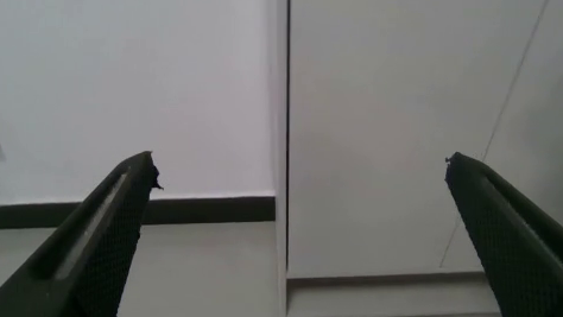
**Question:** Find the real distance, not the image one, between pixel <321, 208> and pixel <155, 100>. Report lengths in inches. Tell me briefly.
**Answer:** Just about 12.7 in.

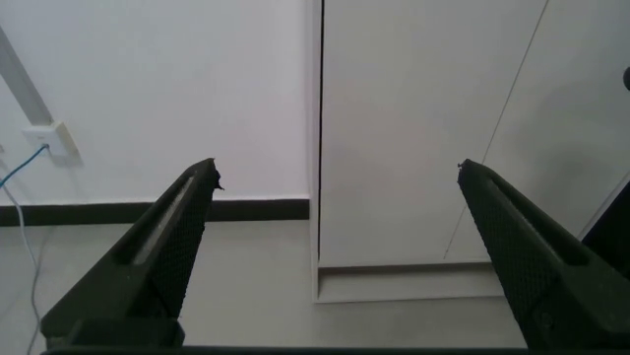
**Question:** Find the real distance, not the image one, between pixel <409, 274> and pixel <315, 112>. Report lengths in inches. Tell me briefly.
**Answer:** Just about 16.6 in.

